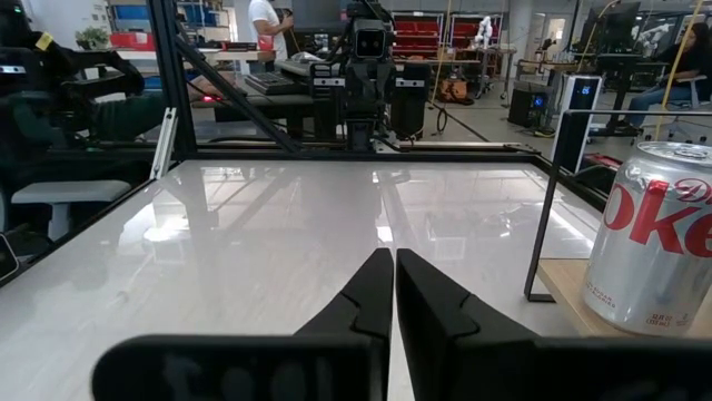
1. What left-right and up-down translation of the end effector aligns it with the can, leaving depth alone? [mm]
Needs 173 millimeters to the right and 69 millimeters down to point at the can.
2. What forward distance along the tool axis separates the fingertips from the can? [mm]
About 101 millimeters along the axis.
